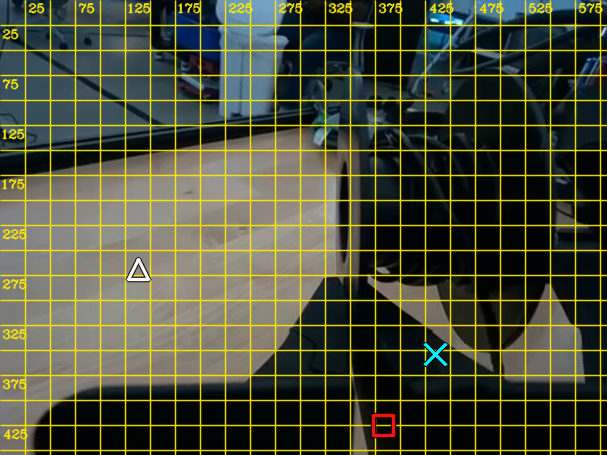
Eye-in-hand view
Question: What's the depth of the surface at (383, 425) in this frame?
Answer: Around 7.6 cm

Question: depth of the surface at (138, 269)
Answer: Around 27.6 cm

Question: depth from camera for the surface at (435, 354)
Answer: Around 6.6 cm

